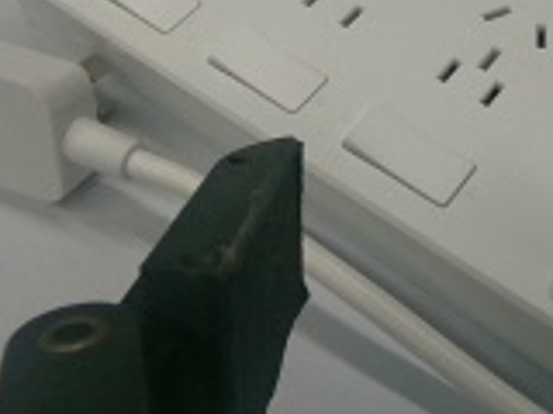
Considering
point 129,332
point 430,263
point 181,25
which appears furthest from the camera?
point 181,25

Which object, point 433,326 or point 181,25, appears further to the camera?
point 181,25

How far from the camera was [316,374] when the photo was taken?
178 millimetres

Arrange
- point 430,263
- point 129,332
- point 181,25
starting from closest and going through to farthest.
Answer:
point 129,332 → point 430,263 → point 181,25

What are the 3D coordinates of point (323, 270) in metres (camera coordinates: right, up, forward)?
(0.011, -0.014, 0.170)

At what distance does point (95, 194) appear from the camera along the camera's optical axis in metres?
0.211

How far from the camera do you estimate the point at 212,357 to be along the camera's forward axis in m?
0.075

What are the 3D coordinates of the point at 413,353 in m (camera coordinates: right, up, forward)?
(0.030, -0.032, 0.163)

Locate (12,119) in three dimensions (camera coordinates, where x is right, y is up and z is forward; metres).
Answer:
(-0.061, 0.022, 0.192)

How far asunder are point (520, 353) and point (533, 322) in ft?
0.055

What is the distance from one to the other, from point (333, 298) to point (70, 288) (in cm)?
6.5

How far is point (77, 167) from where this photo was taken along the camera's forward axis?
0.199 metres

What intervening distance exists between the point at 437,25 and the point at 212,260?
135mm

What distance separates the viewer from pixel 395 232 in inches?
6.62

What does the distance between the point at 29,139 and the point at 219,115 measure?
45 millimetres

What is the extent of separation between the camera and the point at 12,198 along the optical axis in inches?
8.45

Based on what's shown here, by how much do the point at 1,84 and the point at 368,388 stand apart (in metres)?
0.110

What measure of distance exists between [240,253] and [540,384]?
11.6 centimetres

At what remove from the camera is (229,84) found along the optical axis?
19.1cm

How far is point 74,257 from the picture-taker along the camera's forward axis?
0.203m

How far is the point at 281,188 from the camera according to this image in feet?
0.298

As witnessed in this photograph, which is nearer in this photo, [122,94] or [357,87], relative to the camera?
[357,87]

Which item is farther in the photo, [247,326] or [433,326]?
[433,326]
